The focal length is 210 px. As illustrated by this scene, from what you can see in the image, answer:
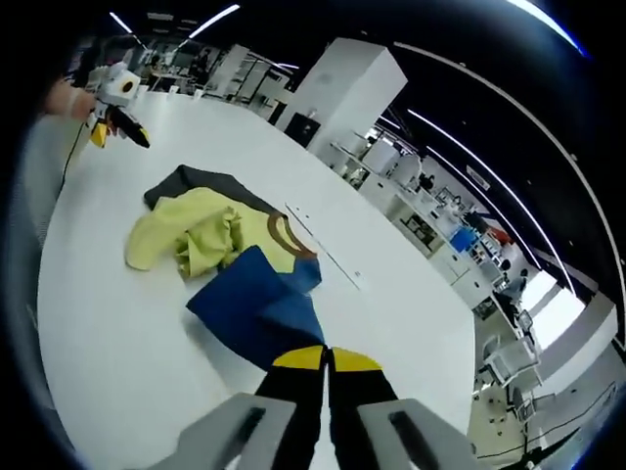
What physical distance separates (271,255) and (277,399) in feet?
1.011

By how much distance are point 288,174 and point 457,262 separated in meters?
1.997

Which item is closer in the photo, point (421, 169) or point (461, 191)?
point (421, 169)

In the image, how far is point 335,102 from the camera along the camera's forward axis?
7.550 ft

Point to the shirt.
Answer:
(256, 302)

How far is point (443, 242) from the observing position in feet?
6.679

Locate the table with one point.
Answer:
(117, 323)

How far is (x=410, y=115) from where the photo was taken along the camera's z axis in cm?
450.0

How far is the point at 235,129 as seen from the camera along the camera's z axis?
0.817 m

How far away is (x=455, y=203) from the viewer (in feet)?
16.842

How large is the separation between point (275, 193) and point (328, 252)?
0.226 m

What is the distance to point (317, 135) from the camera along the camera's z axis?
100.00 inches

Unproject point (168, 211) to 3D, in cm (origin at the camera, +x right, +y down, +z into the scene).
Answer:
(-20.4, -5.2, 21.2)

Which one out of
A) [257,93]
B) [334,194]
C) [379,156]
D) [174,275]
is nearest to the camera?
[174,275]

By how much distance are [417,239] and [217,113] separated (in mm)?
4562

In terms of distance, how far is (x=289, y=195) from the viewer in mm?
578

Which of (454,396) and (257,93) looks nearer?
(454,396)

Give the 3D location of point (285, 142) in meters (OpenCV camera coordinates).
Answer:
(-0.224, -0.628, 1.070)

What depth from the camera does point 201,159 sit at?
0.466 metres
